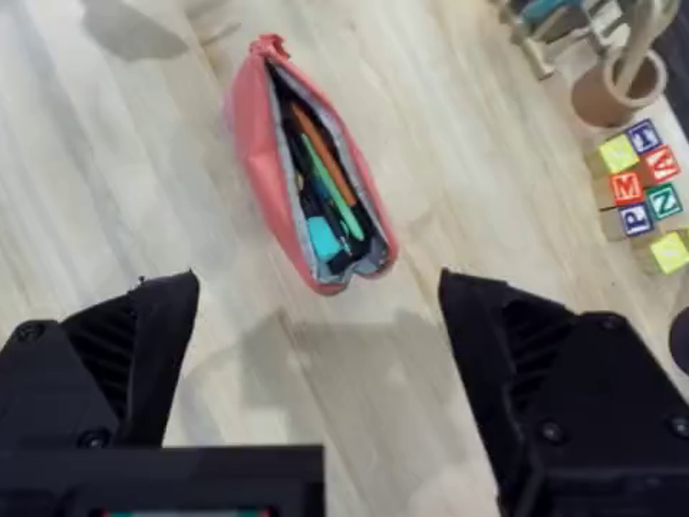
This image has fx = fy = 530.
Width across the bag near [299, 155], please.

9.0 cm

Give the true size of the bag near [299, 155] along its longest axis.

21.1 cm

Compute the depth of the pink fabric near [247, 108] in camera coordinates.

44.6 cm

